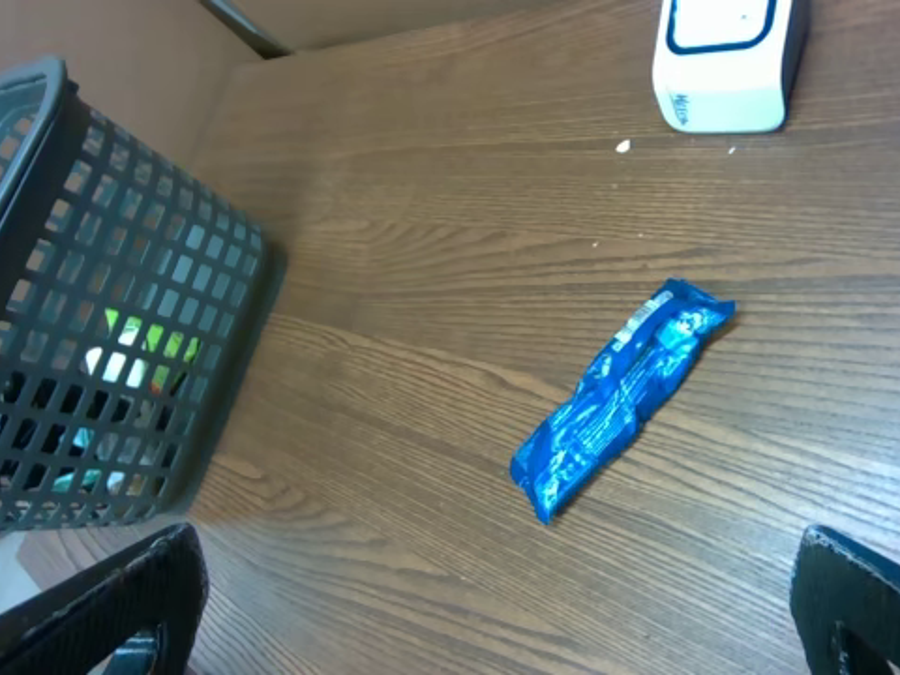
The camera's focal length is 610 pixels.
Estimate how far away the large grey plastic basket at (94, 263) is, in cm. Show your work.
Actual span ≈ 38.4 cm
Edges: (91, 111), (91, 524)
Span in pixels = 524 − 111 = 413 px
Distance = focal length × actual span ÷ span in pixels = 610 × 38.4 ÷ 413 = 56.7 cm
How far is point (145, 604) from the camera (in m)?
0.08
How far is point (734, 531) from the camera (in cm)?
36.8
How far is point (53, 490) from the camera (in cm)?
54.8
